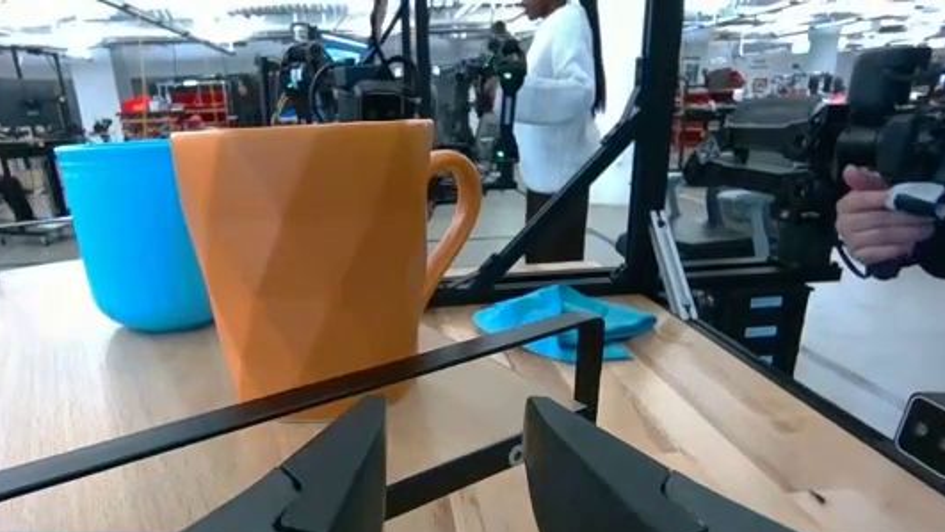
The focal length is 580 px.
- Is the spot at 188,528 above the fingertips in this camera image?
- no
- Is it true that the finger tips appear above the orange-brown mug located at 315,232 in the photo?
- no
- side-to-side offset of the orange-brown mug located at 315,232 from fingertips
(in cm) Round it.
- 4 centimetres to the left
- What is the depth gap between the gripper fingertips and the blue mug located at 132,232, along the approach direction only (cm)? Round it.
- 18 centimetres
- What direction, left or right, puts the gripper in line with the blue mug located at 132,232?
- left
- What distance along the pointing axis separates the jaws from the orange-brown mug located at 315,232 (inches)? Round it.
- 3 inches
